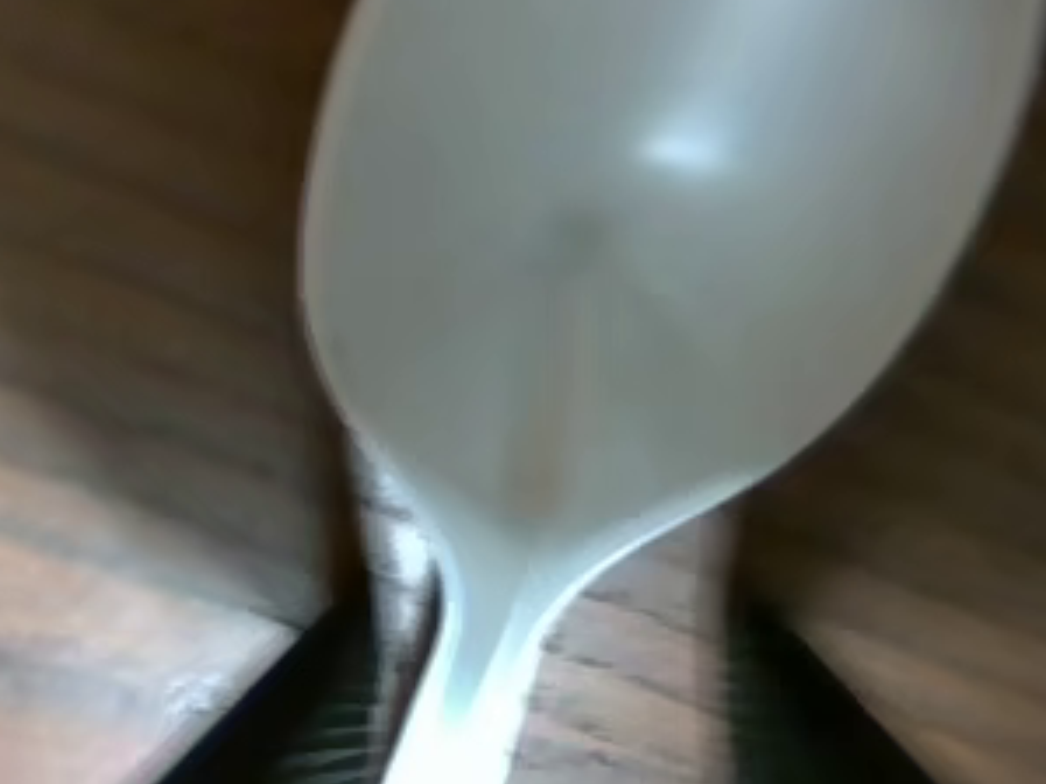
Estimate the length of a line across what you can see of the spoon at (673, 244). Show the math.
Actual size ≈ 4.2 cm
Edges: (332, 73), (889, 352)
Size in the image = √((889 − 332)² + (352 − 73)²) = 623 px
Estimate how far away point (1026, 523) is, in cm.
9.3
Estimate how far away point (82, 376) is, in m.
0.08
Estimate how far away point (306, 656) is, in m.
0.08
